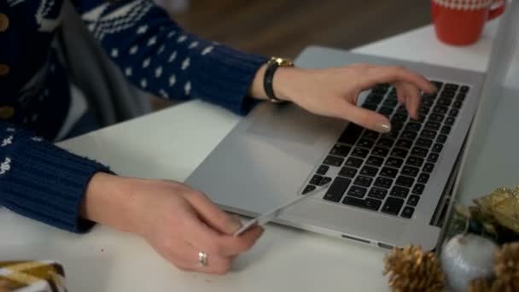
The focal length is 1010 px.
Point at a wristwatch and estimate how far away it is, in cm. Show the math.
Pixel: (271, 75)
Opposite edges: (269, 99), (279, 57)
Size in the image = sqrt((279 - 269)^2 + (99 - 57)^2) = 43 px
Physical size: about 4.4 cm
Depth = focal length * physical size / size in the image = 1010 * 4.4 / 43 = 103.3 cm
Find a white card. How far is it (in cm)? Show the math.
Pixel: (277, 211)
Opposite edges: (234, 234), (329, 183)
Size in the image = sqrt((329 - 234)^2 + (234 - 183)^2) = 108 px
Physical size: about 8.7 cm
Depth = focal length * physical size / size in the image = 1010 * 8.7 / 108 = 81.4 cm
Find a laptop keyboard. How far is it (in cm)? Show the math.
Pixel: (390, 153)
Opposite edges: (329, 201), (467, 86)
Size in the image = sqrt((467 - 329)^2 + (201 - 86)^2) = 180 px
Physical size: about 16.4 cm
Depth = focal length * physical size / size in the image = 1010 * 16.4 / 180 = 92.0 cm
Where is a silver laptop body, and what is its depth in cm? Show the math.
Pixel: (309, 144)
Opposite edges: (186, 183), (463, 144)
Size in the image = sqrt((463 - 186)^2 + (183 - 144)^2) = 280 px
Physical size: about 25.2 cm
Depth = focal length * physical size / size in the image = 1010 * 25.2 / 280 = 90.9 cm
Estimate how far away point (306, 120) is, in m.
0.991
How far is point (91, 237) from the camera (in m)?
0.877
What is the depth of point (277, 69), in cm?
102.0
